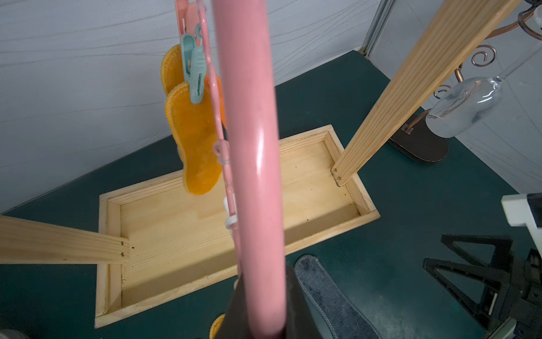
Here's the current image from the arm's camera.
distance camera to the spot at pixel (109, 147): 19 in
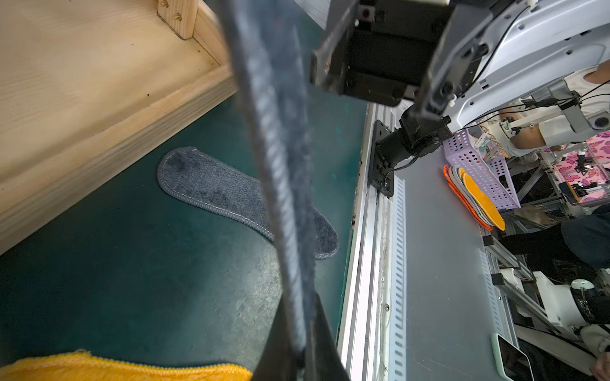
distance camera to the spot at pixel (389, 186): 18 in
